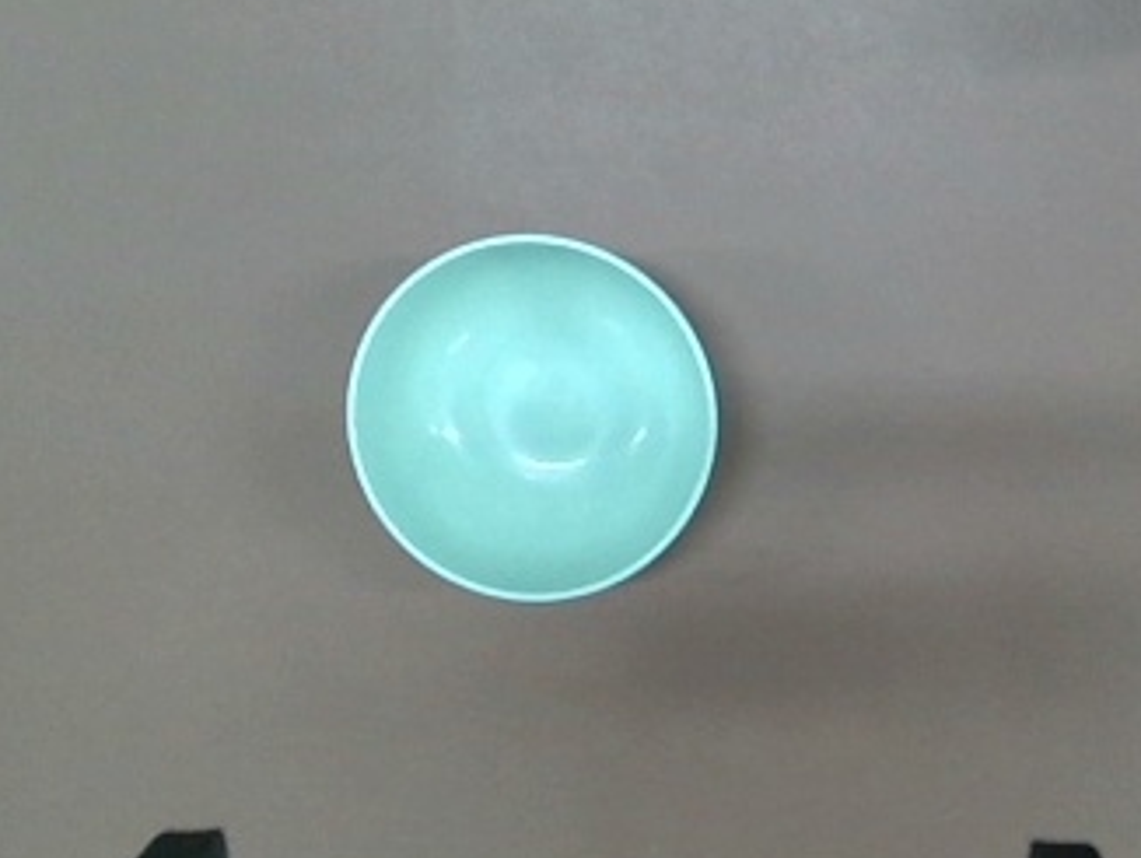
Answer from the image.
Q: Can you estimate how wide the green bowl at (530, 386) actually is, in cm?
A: about 13.6 cm
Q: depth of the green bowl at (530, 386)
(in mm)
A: about 533 mm
